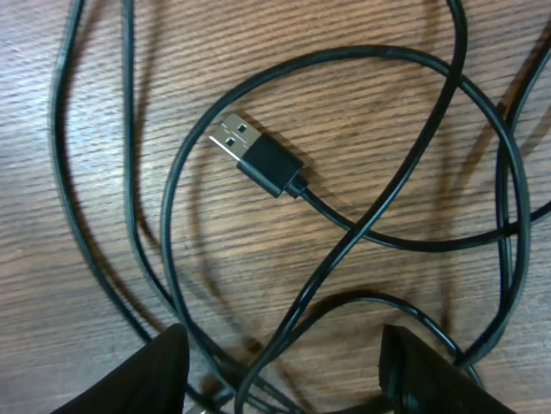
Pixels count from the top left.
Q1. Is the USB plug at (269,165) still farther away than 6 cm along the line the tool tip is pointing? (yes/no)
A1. No.

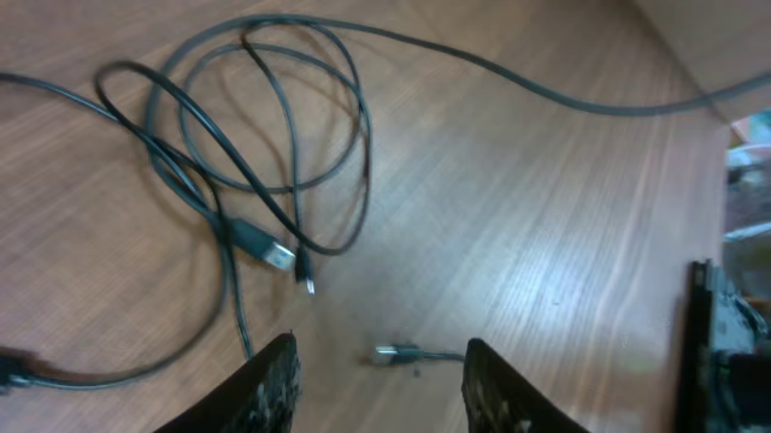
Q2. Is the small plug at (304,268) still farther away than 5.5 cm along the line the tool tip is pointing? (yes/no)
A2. Yes.

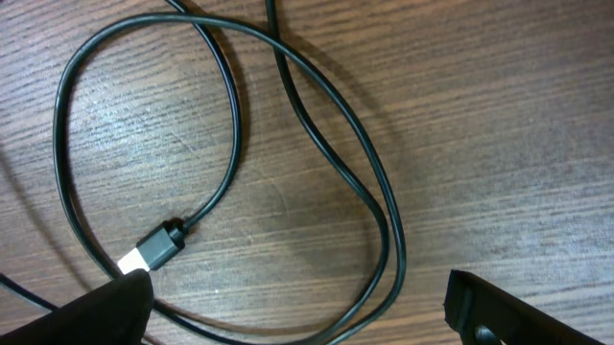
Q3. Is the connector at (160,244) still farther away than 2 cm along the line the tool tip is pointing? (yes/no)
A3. Yes.

